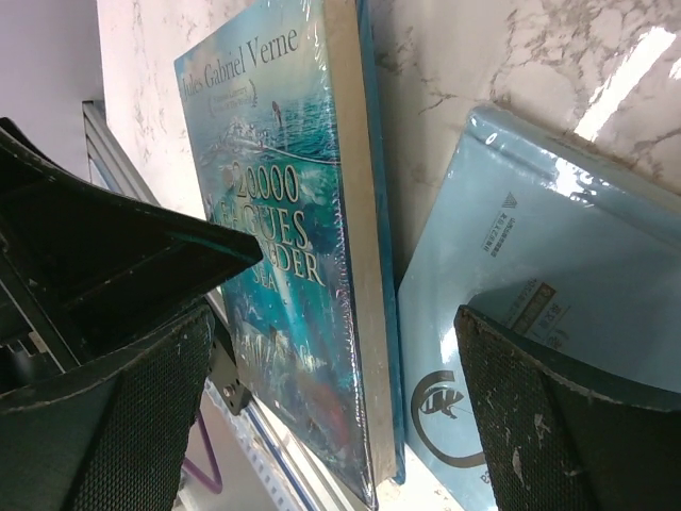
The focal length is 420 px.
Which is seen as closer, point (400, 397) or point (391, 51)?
point (391, 51)

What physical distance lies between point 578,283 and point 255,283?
5.97 inches

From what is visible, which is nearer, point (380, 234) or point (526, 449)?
point (526, 449)

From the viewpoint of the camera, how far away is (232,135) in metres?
0.195

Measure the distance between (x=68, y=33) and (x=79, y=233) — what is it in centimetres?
43.9

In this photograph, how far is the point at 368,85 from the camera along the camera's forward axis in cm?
14.0

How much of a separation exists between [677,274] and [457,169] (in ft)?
0.218

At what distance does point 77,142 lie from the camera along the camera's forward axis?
0.539 meters

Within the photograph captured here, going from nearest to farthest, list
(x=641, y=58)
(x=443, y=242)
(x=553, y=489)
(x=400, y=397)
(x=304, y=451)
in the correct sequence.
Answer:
(x=553, y=489) < (x=641, y=58) < (x=443, y=242) < (x=400, y=397) < (x=304, y=451)

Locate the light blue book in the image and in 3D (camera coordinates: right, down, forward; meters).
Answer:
(532, 266), at (0.060, 0.003, 0.127)

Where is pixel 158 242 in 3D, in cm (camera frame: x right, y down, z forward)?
(-6.9, -0.5, 16.0)

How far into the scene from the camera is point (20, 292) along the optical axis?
0.418 feet

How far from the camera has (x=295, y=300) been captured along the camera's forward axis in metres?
0.190

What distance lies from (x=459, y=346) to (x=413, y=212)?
0.058 metres

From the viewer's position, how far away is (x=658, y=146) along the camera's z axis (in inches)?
4.20

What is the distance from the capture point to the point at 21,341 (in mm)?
146

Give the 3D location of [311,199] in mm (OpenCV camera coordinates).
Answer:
(-10, -21, 157)

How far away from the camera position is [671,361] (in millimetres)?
106
